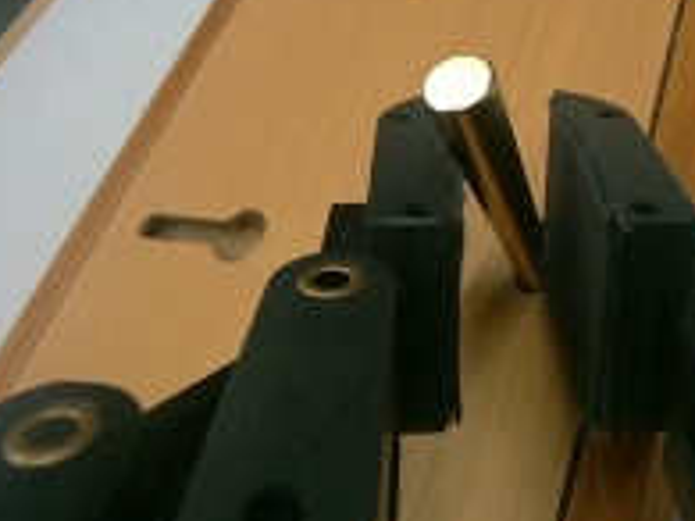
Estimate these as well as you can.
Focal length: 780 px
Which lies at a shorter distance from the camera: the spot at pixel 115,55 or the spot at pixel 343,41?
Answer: The spot at pixel 343,41
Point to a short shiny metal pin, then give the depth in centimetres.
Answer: 490,155, 8.8 cm
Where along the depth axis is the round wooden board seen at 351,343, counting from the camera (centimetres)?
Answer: Not found
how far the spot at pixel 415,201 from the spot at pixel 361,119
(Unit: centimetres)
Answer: Approx. 6.5 cm
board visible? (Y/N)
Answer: Y
